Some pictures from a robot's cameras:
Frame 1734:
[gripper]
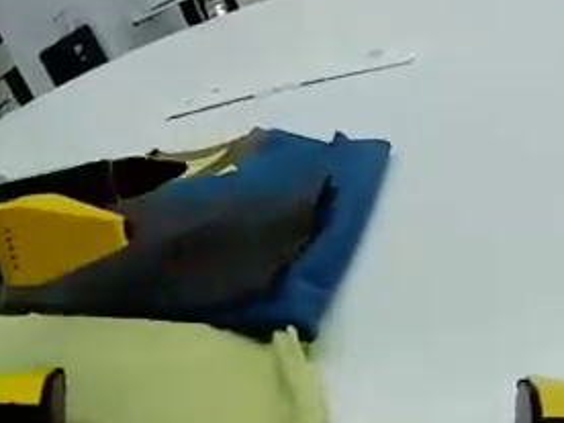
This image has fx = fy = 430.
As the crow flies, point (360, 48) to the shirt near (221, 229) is 11.4 inches.
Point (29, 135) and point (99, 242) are 33.2 inches apart.
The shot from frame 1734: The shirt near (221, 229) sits 10.0 inches from the camera.
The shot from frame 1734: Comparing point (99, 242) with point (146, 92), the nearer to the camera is point (99, 242).
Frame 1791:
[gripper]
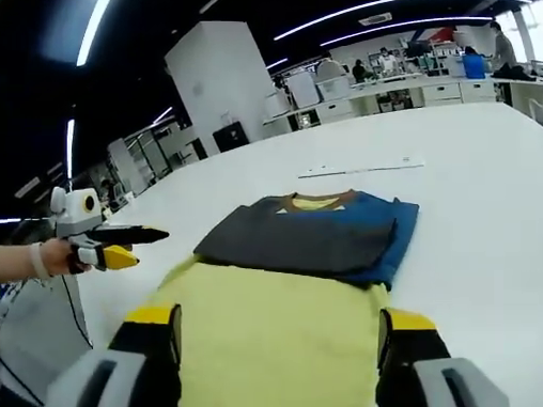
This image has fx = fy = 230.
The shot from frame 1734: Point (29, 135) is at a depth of 31.3 inches.
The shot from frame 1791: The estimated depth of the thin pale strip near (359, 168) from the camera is 17.6 inches.
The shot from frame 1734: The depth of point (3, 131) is 41.3 inches.
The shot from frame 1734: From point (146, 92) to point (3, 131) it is 28.3 inches.
